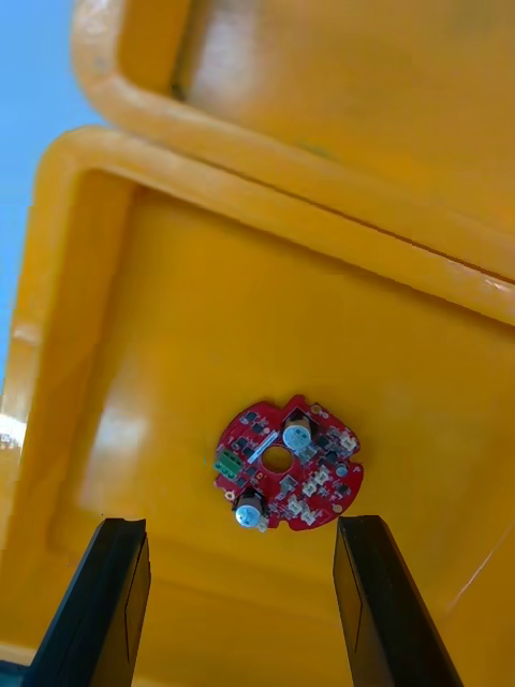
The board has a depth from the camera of 11 inches.
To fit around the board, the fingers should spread 3 inches.
